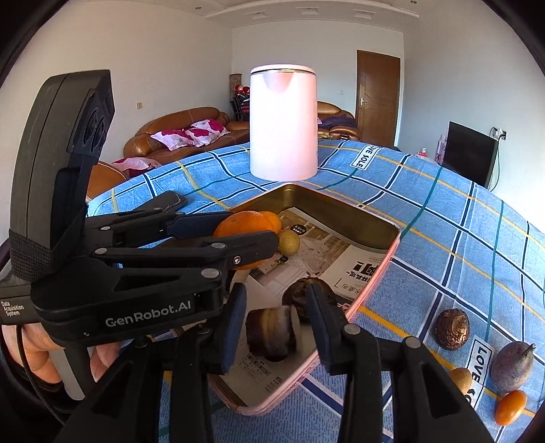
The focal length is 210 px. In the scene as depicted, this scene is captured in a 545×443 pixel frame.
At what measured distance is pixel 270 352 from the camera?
0.348ft

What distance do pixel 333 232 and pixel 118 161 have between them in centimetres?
159.4

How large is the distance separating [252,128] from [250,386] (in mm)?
385

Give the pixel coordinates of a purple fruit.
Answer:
(511, 368)

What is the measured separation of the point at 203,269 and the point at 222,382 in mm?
96

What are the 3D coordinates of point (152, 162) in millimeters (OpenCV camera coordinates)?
(-938, -558, 1341)

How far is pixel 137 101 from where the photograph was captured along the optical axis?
74.26 inches

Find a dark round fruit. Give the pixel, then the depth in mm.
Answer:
(300, 293), 151 mm

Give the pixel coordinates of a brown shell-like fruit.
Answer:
(452, 329)

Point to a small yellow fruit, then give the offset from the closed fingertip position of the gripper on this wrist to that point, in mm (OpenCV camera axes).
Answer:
(289,241), offset (13, -30, 78)

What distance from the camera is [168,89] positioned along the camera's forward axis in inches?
88.78

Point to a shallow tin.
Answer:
(371, 273)

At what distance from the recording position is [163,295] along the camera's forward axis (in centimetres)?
6.1

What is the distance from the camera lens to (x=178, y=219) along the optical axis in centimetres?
14.1

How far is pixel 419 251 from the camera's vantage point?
0.686ft

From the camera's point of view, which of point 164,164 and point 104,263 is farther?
point 164,164

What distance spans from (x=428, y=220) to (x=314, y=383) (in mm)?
288

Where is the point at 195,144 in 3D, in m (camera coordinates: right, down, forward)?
(-0.893, -1.010, 2.076)

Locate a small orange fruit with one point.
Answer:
(510, 407)

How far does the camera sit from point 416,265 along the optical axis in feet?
0.631

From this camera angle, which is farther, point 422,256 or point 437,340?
point 422,256

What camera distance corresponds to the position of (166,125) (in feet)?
6.932

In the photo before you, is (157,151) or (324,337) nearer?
(324,337)
